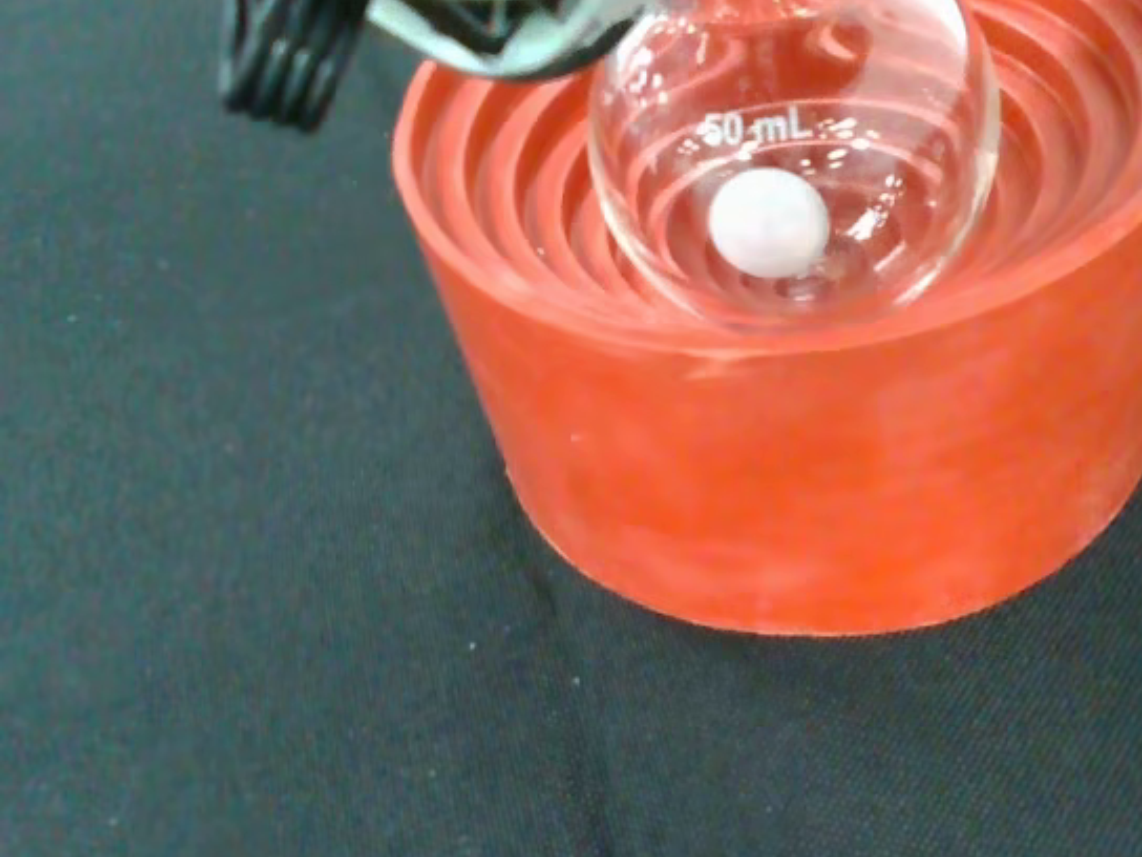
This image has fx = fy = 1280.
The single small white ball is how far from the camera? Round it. 6 in.
